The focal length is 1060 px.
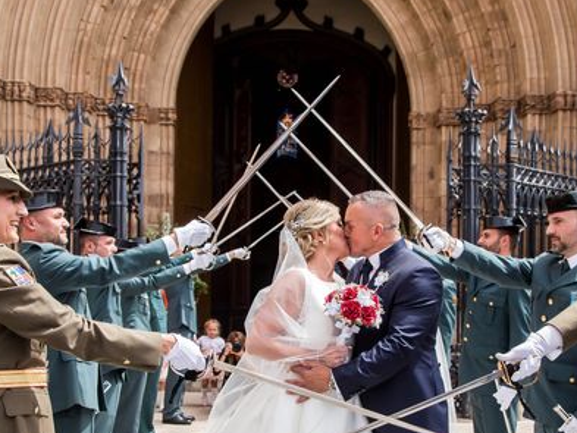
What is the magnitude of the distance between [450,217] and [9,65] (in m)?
5.93

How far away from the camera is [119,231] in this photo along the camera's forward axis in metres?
11.1

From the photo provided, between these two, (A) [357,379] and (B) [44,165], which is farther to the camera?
(B) [44,165]

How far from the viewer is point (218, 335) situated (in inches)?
492

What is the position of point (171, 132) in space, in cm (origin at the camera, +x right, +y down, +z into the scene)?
(-162, -115, 1488)

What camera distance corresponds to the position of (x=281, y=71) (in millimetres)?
17656

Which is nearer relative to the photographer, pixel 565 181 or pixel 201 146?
pixel 565 181

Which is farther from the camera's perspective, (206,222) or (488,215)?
(488,215)

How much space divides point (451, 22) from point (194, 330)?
641cm

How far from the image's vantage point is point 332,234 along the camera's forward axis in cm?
444

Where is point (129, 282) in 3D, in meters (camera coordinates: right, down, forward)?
(-1.14, 0.48, 7.68)

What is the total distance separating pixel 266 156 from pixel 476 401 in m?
2.08

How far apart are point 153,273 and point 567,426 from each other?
4.18m

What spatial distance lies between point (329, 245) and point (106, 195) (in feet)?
24.9

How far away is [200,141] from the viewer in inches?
682

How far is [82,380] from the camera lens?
4.73 metres

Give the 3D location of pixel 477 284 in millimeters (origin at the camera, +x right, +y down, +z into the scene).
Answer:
(1202, 428, 6695)

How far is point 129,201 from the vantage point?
11985 mm

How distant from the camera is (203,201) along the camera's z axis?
1733 centimetres

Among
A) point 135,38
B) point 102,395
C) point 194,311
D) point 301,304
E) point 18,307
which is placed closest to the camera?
point 18,307

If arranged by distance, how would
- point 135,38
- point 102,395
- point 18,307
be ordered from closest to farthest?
point 18,307
point 102,395
point 135,38

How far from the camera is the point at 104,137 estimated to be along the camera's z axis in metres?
14.3

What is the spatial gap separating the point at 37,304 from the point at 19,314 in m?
0.07
